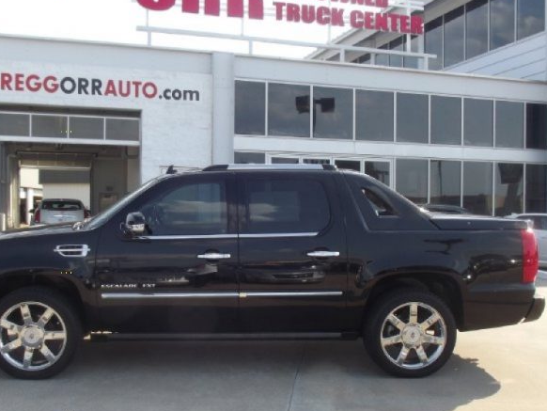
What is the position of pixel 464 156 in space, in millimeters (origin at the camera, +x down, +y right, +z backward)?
(-1534, 6026, -18998)

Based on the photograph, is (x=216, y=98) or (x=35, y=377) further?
(x=216, y=98)

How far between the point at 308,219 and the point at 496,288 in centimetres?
171

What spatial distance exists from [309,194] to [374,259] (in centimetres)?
79

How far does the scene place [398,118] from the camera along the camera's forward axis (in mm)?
18397

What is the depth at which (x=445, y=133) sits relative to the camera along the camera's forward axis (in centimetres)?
1893

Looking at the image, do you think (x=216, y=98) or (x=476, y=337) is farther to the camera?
(x=216, y=98)

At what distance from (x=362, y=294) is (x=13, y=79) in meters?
13.5

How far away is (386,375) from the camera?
5156mm

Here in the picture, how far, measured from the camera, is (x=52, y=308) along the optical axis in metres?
4.80

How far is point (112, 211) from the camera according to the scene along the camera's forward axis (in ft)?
16.6

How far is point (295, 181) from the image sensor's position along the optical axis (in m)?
5.25

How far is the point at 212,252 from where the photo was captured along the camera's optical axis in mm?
4911

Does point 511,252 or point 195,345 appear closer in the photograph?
point 511,252

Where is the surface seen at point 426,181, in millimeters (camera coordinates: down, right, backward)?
(-749, 4719, -18558)

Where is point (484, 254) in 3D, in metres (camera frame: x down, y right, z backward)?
(0.42, 1.81, -5.14)

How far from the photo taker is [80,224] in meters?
5.15

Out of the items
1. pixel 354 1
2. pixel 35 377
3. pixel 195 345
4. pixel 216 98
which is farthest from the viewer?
pixel 354 1

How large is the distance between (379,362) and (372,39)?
25152 millimetres

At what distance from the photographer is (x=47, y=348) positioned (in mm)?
4843

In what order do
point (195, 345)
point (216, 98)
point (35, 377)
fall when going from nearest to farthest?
1. point (35, 377)
2. point (195, 345)
3. point (216, 98)

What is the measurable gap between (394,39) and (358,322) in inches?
936

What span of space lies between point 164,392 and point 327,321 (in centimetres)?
147
